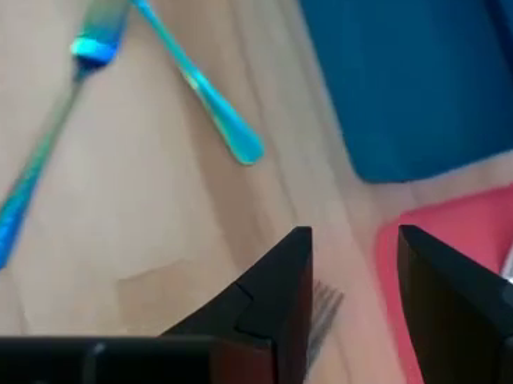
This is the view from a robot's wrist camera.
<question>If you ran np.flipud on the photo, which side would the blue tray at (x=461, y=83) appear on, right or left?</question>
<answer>right</answer>
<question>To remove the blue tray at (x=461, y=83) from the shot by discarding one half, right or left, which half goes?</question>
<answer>right</answer>
